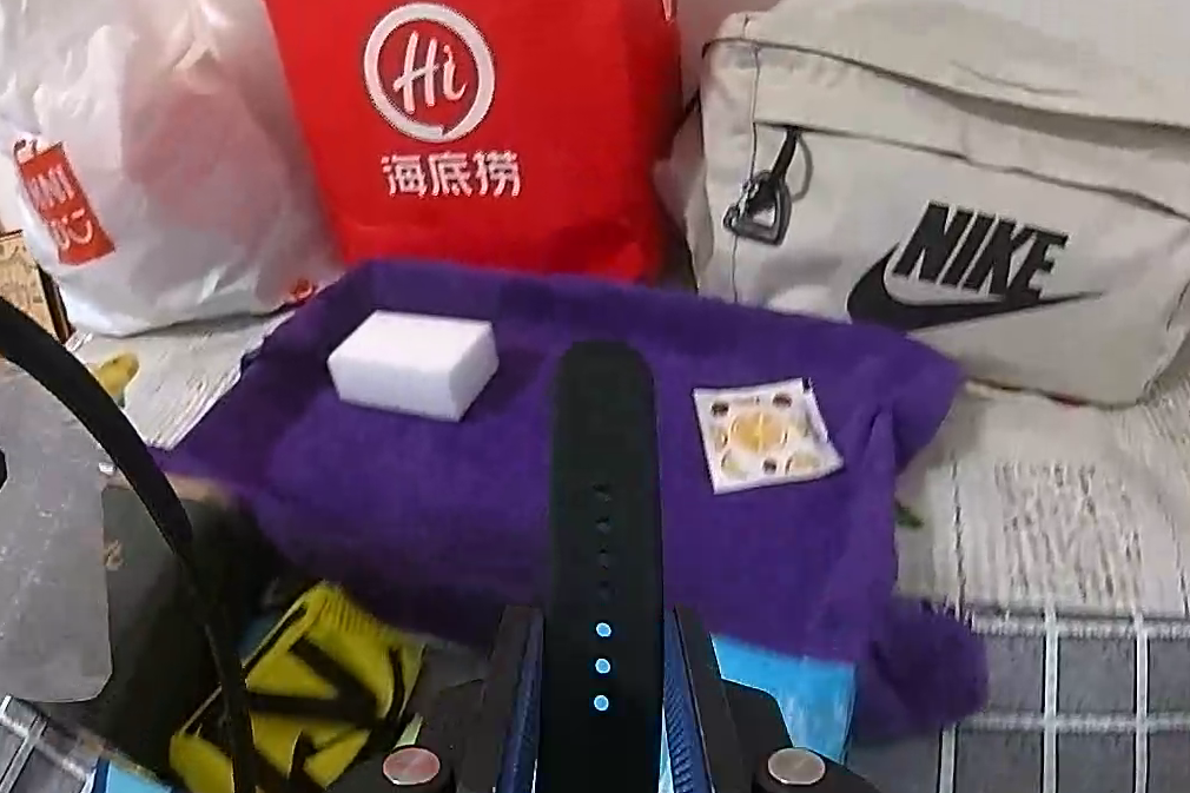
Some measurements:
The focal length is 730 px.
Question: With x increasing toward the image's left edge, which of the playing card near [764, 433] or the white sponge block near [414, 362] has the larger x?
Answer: the white sponge block

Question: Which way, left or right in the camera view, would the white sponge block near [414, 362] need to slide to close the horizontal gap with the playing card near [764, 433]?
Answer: right

